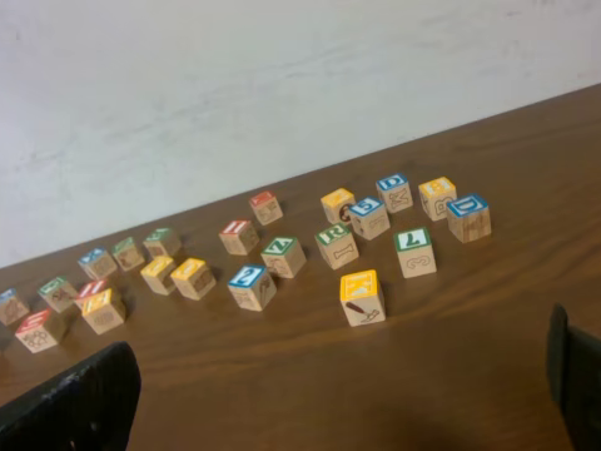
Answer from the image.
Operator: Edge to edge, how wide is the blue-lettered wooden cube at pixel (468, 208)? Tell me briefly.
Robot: My estimate is 3.8 cm.
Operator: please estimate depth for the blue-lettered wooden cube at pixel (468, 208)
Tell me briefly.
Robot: Around 37.1 cm.
